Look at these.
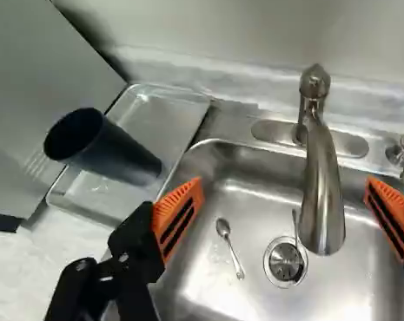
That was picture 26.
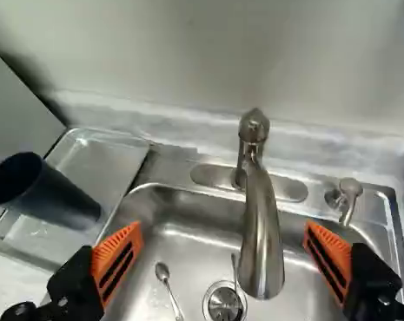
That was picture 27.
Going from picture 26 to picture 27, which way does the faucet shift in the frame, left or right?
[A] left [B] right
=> A
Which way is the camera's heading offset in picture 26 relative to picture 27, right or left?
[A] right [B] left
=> B
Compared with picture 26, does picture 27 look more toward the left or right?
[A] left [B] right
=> B
